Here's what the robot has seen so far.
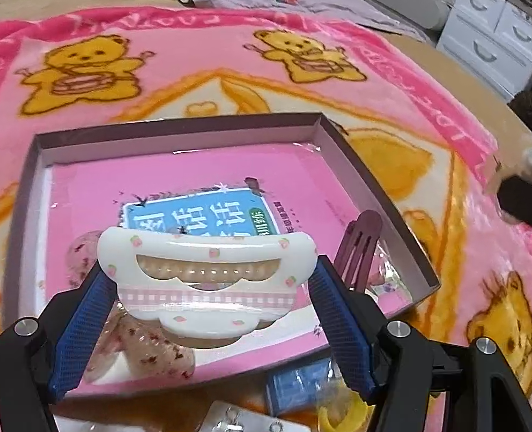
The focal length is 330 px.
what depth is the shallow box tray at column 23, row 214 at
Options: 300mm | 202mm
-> 202mm
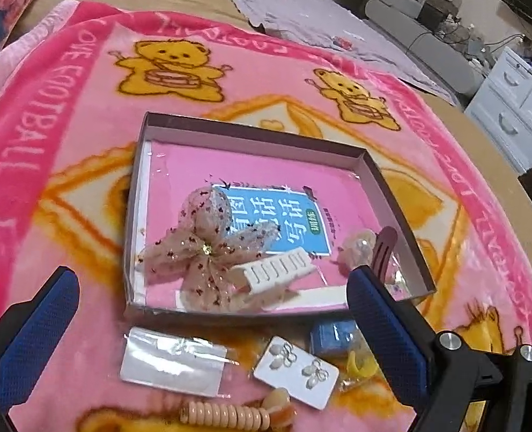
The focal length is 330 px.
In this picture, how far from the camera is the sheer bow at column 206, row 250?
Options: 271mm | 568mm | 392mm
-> 271mm
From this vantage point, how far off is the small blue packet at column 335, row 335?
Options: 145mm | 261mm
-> 261mm
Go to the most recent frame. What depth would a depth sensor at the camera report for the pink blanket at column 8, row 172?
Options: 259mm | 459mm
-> 259mm
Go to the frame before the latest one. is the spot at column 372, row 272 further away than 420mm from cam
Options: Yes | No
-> No
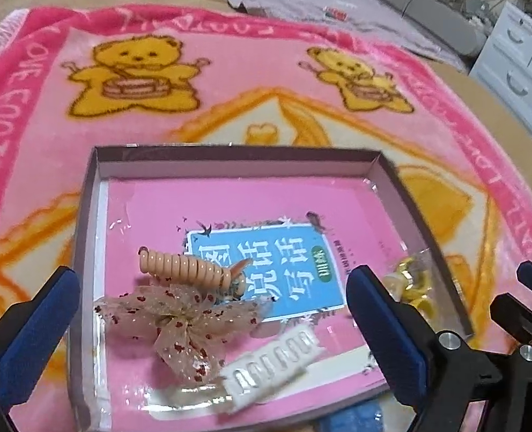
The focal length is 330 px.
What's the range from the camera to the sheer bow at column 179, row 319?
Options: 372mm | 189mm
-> 189mm
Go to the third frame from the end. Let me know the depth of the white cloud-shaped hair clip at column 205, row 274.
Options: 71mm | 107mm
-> 107mm
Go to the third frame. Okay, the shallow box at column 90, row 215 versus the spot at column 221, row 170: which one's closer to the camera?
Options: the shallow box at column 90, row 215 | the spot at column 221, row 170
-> the shallow box at column 90, row 215
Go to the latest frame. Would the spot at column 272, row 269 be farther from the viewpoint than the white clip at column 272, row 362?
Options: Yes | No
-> Yes
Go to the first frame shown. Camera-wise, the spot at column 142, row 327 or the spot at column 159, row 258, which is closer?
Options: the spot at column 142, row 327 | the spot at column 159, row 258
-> the spot at column 159, row 258
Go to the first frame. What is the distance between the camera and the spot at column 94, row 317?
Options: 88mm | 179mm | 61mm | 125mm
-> 88mm
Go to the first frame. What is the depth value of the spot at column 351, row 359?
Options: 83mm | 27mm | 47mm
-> 83mm
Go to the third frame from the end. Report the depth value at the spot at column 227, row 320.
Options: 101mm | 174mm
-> 101mm
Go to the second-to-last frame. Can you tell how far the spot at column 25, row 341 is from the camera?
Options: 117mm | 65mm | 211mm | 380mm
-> 65mm
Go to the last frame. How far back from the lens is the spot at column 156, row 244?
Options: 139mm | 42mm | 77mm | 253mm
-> 253mm
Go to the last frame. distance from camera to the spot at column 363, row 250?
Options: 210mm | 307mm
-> 307mm
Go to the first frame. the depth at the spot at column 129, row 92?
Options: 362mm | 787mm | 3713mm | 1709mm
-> 362mm
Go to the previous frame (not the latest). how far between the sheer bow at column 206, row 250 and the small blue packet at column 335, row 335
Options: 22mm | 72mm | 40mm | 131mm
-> 131mm
